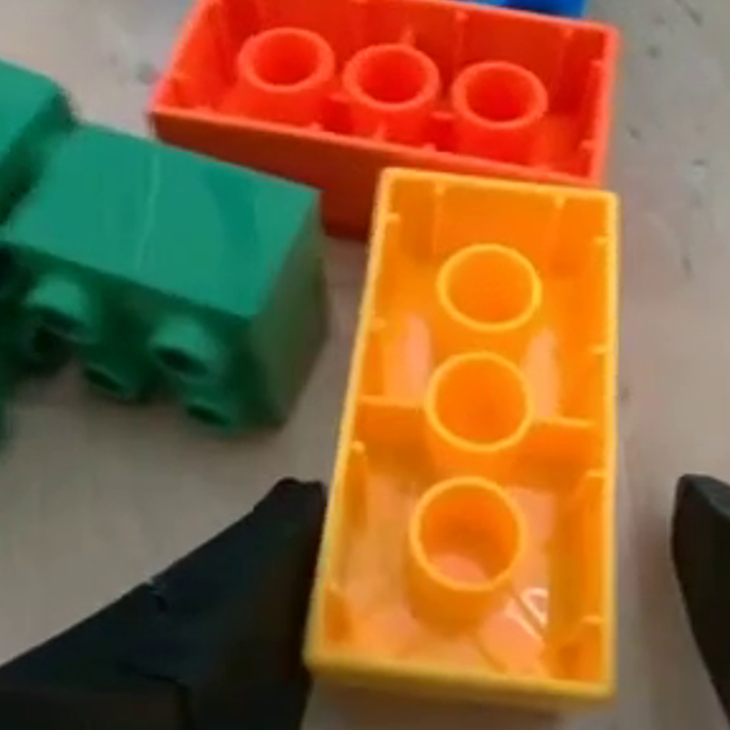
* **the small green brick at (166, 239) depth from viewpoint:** 0.096 m
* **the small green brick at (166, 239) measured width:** 0.042 m
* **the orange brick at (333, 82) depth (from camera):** 0.123 m
